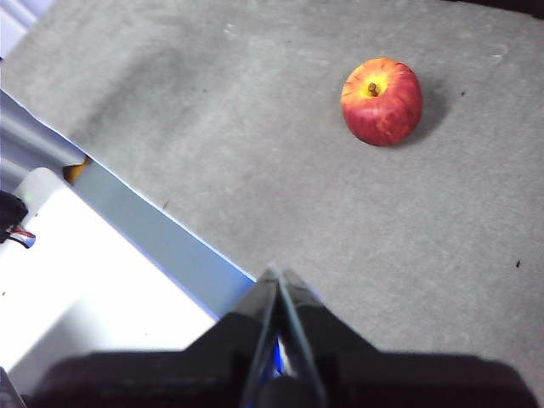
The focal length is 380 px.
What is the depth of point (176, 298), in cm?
38.9
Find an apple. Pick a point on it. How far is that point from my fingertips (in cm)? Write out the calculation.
Where the fingertips would meet: pixel (278, 276), depth ≈ 13.4 cm
Apple: pixel (380, 99), depth ≈ 32.4 cm
Ahead = object depth - fingertip depth = 32.4 - 13.4 = 19.0 cm
Right of the fingertips ≈ 8.6 cm
Down from the fingertips ≈ -11.3 cm
Straight-line distance = sqrt(ahead^2 + right^2 + down^2) = sqrt(19.0^2 + 8.6^2 + (-11.3)^2) = 23.7 cm
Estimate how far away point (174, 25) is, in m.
0.575
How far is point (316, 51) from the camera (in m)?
0.454
